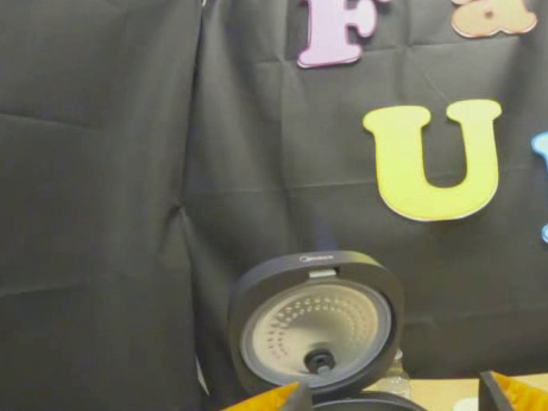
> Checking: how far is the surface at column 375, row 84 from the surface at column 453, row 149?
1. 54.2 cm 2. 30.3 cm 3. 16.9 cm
2.
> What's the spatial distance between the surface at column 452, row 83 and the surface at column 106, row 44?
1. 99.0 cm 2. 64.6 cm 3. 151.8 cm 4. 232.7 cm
1.
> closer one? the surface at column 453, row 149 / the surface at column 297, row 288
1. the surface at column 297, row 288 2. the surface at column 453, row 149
1.
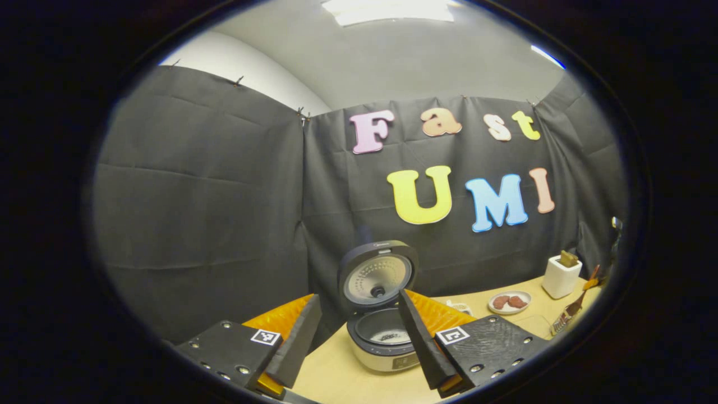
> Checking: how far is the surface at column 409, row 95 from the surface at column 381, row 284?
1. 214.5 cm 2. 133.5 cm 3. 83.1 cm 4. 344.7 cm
4.
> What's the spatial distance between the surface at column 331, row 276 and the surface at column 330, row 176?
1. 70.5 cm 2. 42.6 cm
1.
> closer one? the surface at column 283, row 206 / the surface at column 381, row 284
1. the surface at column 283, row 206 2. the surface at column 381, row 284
2.
